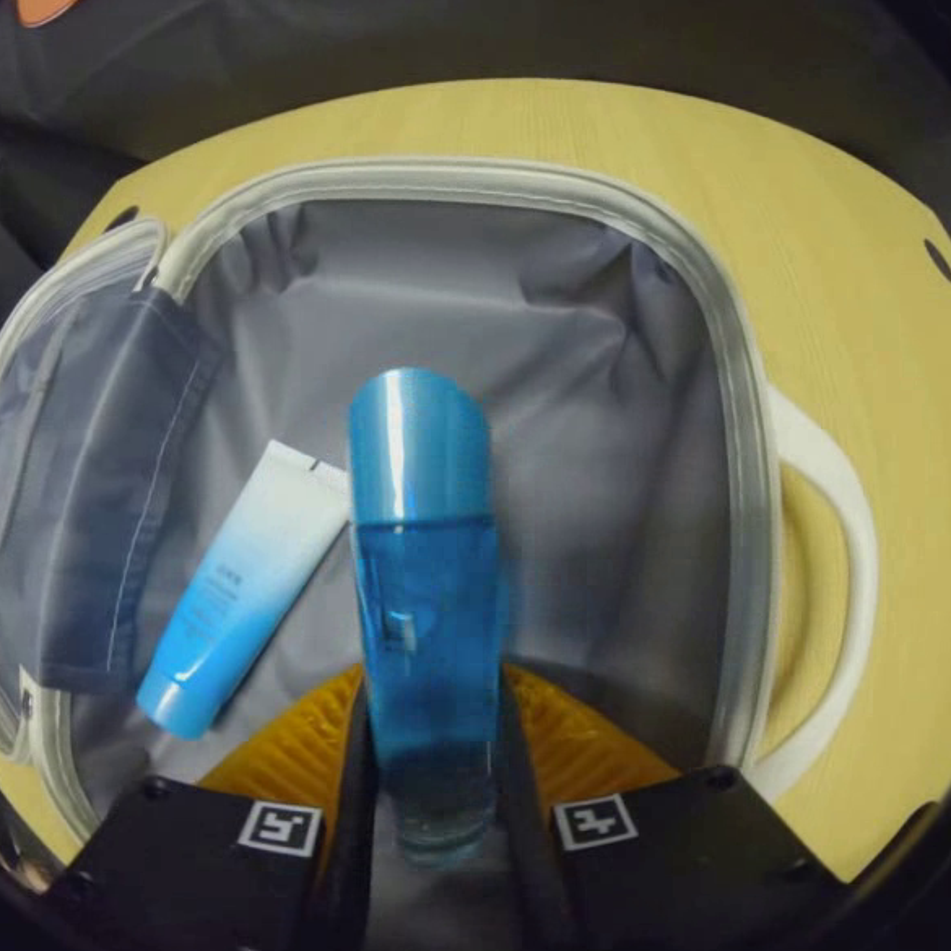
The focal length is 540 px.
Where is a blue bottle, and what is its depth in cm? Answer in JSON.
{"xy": [420, 720], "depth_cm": 11.2}
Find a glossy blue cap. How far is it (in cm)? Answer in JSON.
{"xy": [420, 485], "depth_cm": 10.8}
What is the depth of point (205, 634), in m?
0.173
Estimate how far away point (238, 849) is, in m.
0.063
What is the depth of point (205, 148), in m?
0.352
